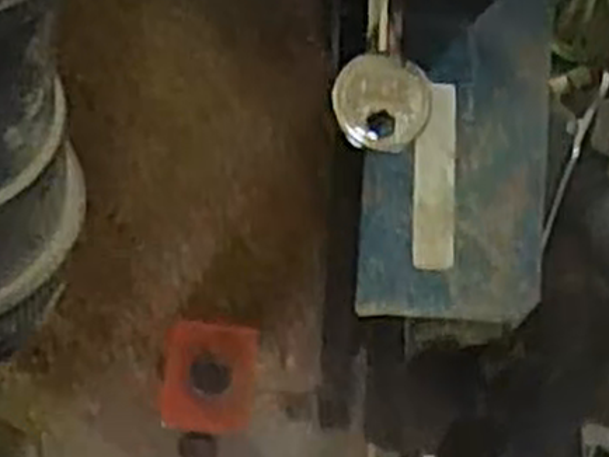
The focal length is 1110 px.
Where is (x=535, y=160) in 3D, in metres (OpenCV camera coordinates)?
(0.057, -0.017, 0.275)

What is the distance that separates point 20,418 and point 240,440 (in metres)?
0.061

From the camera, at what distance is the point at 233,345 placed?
22.6 cm

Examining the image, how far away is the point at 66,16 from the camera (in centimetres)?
30.1

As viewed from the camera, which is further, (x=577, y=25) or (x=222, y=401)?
(x=577, y=25)

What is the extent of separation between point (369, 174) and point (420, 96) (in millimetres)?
26

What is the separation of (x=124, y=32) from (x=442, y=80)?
87 millimetres

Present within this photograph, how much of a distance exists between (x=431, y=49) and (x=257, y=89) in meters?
0.051

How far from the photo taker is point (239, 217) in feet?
0.997

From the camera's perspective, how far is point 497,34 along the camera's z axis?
10.84 inches

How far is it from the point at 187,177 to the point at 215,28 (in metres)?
0.041

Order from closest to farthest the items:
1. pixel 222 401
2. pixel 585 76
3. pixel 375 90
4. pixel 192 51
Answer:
pixel 222 401 → pixel 375 90 → pixel 192 51 → pixel 585 76

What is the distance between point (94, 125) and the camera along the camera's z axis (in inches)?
11.93

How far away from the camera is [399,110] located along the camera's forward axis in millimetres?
253

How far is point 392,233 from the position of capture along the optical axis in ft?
0.886

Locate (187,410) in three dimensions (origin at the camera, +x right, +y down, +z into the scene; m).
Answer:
(-0.024, 0.037, 0.223)

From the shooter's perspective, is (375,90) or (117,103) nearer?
(375,90)

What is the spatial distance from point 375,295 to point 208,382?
6.1cm

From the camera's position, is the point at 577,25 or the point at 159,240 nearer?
the point at 159,240

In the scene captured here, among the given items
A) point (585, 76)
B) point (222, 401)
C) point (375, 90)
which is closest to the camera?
point (222, 401)

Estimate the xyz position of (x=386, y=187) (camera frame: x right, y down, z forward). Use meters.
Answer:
(0.020, -0.010, 0.271)

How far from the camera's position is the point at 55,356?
0.308m

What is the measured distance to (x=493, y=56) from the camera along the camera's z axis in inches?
10.85
